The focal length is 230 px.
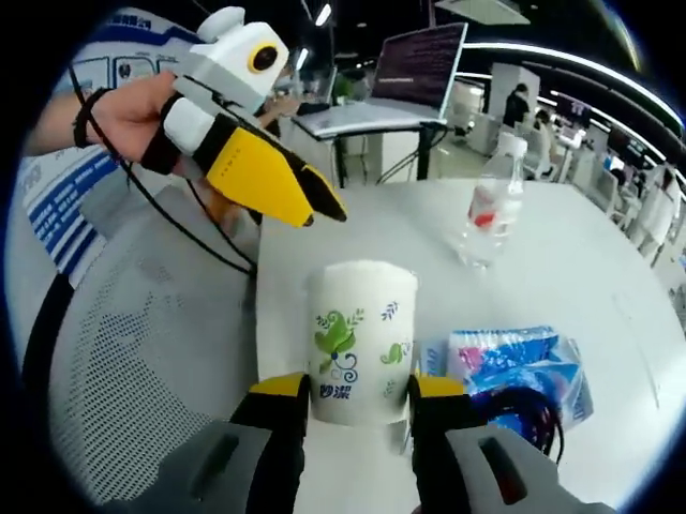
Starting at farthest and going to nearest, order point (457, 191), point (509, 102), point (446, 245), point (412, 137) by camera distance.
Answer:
point (509, 102)
point (412, 137)
point (457, 191)
point (446, 245)

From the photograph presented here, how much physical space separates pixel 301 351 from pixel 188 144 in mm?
195

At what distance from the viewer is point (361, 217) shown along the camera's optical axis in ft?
1.197

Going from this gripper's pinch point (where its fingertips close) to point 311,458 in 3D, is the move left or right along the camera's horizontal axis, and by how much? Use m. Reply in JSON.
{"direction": "left", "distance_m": 0.045}

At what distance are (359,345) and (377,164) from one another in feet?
6.102

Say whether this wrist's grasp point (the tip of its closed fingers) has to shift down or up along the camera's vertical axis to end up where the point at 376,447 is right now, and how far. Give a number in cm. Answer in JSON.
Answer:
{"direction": "down", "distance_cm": 9.1}

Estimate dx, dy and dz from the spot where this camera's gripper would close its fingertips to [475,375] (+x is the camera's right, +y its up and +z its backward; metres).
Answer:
(0.081, -0.027, -0.012)

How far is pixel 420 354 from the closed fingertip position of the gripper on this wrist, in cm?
6.5

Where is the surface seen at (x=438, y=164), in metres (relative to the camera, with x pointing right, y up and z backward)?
(1.077, 1.288, -2.514)

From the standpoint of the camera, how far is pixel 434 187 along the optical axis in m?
0.449

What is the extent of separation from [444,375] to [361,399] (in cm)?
11.4

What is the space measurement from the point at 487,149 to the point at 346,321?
3901mm

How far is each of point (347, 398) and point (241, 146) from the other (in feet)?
0.367

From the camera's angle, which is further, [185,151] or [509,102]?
[509,102]

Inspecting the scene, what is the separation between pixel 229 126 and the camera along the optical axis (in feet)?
0.238

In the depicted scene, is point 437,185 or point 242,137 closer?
point 242,137

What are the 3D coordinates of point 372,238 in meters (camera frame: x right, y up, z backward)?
(0.028, 0.041, -0.327)

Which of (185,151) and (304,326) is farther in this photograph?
(304,326)

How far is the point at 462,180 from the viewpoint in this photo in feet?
1.603

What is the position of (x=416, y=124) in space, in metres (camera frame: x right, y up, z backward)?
(0.114, 0.257, -0.342)

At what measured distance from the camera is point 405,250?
30.7cm

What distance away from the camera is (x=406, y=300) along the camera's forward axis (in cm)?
10.9

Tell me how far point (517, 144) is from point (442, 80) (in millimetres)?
265

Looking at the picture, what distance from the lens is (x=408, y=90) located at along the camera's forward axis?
0.390 metres

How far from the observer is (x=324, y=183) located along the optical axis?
0.151m

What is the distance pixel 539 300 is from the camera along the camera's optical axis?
0.758 feet

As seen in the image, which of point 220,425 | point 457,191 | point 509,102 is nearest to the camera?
point 220,425
